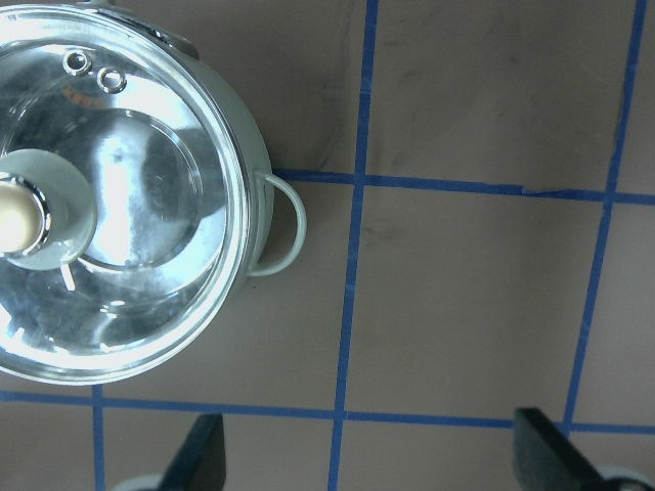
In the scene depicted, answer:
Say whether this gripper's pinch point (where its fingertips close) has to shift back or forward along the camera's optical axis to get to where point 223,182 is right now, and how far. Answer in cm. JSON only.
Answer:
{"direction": "forward", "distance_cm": 15.0}

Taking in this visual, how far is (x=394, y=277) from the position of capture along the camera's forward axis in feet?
1.485

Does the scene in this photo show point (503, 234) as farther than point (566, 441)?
Yes

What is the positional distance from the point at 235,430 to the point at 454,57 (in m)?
0.415

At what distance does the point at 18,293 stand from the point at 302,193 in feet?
0.778

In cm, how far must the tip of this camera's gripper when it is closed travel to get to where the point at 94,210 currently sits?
20.8

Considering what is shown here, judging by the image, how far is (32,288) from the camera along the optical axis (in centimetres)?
35.7

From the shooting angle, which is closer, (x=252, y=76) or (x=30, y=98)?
(x=30, y=98)

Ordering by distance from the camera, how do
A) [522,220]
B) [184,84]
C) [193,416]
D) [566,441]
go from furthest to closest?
[193,416] > [522,220] > [184,84] > [566,441]

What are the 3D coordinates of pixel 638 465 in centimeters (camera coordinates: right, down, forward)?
(32.2, 23.7, 49.6)

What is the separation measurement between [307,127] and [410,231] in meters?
0.135

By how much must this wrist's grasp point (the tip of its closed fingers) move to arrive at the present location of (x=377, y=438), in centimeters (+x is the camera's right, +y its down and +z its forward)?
(3.4, 14.2, 32.6)

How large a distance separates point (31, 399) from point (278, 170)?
1.120ft

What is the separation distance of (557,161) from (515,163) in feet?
0.127

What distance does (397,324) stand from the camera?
462 mm

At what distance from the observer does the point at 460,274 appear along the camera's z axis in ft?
1.487

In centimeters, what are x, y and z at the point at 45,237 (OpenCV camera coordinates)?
(-15.6, -0.2, 25.5)

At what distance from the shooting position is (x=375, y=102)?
0.420 meters

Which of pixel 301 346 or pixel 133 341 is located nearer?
pixel 133 341

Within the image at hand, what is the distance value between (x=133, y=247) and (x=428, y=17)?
30.8 cm

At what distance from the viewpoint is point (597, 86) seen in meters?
0.421

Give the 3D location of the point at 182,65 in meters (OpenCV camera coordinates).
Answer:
(-0.092, -0.108, 0.289)

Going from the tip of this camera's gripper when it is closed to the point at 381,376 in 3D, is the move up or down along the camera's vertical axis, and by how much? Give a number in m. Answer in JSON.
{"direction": "down", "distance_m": 0.075}

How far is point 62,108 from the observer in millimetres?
335

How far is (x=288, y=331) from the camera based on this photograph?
46.2 cm

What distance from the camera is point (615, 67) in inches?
16.44

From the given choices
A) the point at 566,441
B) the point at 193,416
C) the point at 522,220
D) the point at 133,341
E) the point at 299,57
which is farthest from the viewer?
the point at 193,416
